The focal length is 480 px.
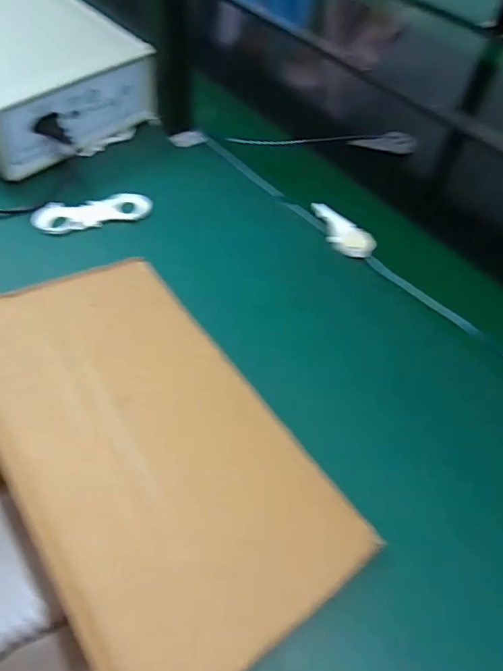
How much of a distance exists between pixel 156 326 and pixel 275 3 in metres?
2.282

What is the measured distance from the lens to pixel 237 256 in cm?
59.3

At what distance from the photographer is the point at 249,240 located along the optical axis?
600 mm

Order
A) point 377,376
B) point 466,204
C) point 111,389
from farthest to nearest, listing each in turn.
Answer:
1. point 466,204
2. point 377,376
3. point 111,389

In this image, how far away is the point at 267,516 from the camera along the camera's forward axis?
36.9 cm

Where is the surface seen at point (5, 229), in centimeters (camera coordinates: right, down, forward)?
(-28.5, -12.3, 55.0)

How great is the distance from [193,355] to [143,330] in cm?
5.5

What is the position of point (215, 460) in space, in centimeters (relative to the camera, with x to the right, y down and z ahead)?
(-3.0, 10.3, 39.2)

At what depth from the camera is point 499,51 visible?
1.124 meters

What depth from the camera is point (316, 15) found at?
205.4cm

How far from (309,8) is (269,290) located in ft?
6.806

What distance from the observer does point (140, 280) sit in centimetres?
50.1

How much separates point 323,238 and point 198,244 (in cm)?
15.6

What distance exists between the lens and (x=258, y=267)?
0.591m

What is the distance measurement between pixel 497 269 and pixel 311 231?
4.710 ft

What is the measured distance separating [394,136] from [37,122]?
51.4 centimetres

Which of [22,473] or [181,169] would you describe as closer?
[22,473]

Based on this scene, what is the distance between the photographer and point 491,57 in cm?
114.7

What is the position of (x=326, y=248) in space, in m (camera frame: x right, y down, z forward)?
(0.093, -0.108, 0.588)

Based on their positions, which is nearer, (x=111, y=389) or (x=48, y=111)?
(x=111, y=389)

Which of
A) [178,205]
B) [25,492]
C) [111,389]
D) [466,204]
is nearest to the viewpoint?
[25,492]

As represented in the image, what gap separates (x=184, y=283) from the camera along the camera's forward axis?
22.74 inches

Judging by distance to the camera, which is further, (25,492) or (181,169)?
(181,169)
